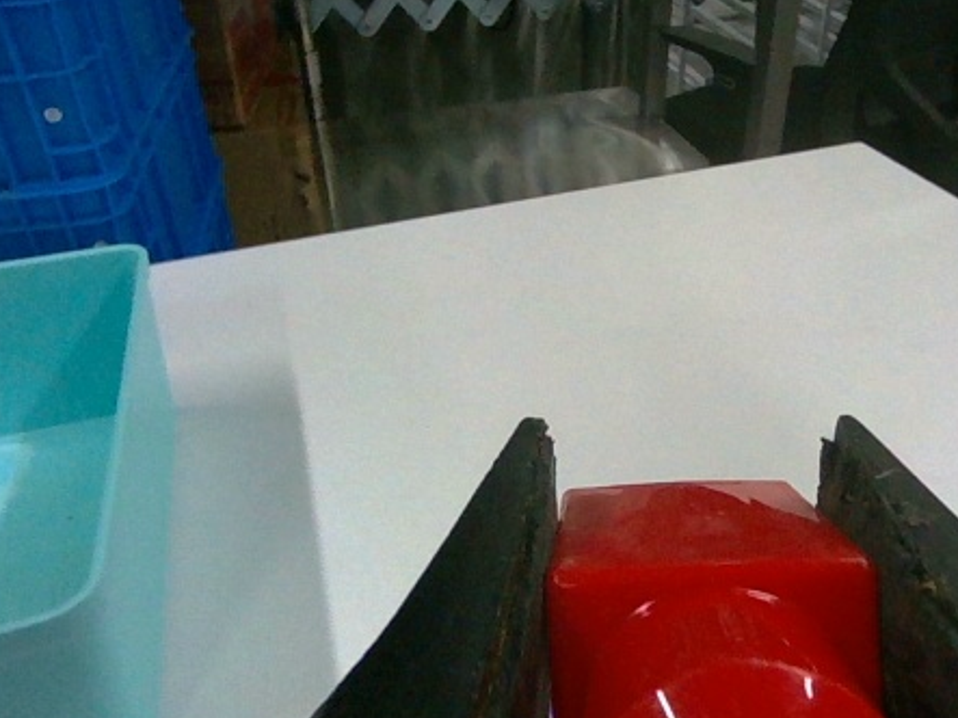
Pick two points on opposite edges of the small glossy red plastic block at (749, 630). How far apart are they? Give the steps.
Actual size ≈ 3.1 cm
Opposite edges: (550, 630), (876, 630)
Apparent size = 876 − 550 = 326 px
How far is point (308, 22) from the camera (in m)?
1.477
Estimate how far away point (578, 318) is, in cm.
59.9
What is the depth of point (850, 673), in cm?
7.1
